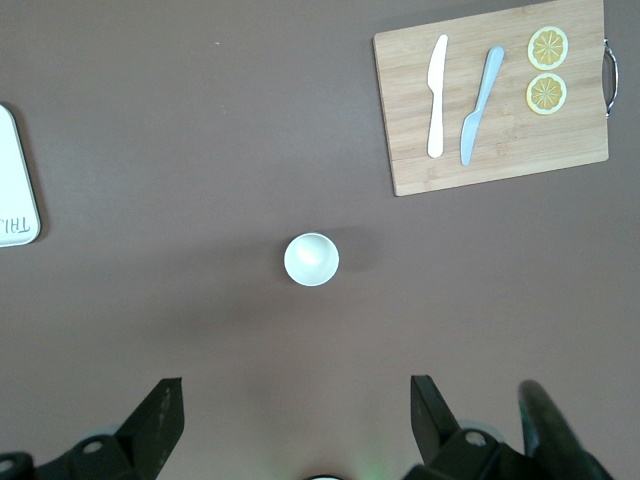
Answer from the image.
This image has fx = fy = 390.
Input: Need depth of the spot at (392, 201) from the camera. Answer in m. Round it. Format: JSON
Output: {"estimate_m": 0.61}
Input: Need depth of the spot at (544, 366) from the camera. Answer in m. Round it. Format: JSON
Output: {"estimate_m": 0.66}
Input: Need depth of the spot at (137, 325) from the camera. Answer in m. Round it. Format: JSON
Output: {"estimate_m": 0.65}
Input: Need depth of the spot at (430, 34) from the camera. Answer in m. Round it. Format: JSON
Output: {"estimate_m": 0.56}
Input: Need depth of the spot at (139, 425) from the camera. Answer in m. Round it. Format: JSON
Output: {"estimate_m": 0.11}
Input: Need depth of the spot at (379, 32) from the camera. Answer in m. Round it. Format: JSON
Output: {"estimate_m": 0.57}
